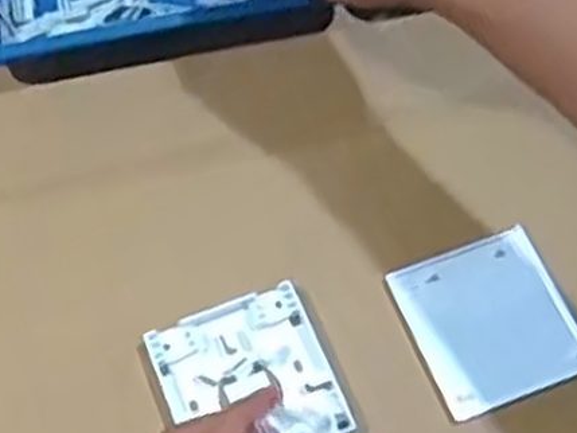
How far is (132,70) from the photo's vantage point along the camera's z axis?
61.8 cm

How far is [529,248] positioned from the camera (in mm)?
569

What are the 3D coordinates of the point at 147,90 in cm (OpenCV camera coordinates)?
(-8.9, -8.0, 61.7)

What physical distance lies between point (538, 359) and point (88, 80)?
1.017 feet

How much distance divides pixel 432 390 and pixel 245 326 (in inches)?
4.09

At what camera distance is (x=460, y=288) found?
565mm

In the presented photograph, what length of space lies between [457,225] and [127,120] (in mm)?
210

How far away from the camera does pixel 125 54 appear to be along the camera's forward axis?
0.617m

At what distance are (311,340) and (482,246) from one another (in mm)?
112

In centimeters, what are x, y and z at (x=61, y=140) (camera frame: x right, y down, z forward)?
(-14.1, -4.7, 60.0)

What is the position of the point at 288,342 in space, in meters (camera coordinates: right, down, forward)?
(-0.001, 0.068, 0.546)

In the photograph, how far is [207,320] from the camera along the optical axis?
1.767ft

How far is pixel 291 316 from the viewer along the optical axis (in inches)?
21.63

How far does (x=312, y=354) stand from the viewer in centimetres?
54.1

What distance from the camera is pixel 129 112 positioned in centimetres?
61.4

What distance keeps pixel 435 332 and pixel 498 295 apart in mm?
42

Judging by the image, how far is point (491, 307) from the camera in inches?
22.13
